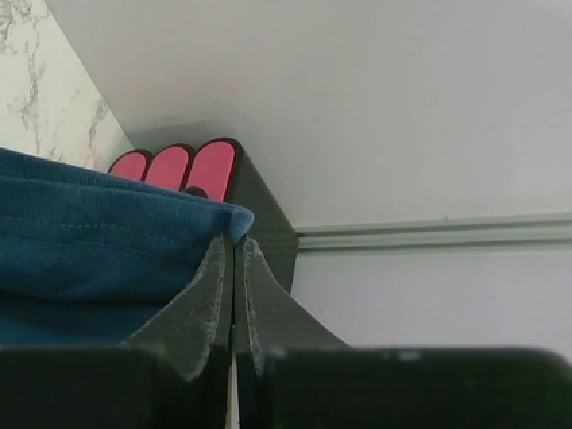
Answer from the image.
For the surface at (346,166) and the surface at (138,252), how much farther from the camera is the first, in centimeters? Leave out the unit.
46.4
How far is it from the surface at (100,62) over to the surface at (234,324), in centimeters? Leave out the unit.
57.9
Estimate depth: the surface at (100,62). Answer in centimeters. Leave out the unit.
59.3
Estimate the camera's range to the surface at (360,267). Answer in centimeters. Leave out the unit.
67.6
Can you see whether the surface at (443,256) or the surface at (234,324) is farther from the camera?
surface at (443,256)
Work out how far the surface at (172,153) is from the camera's viewpoint. Answer in centimeters. Leave out the unit.
60.4
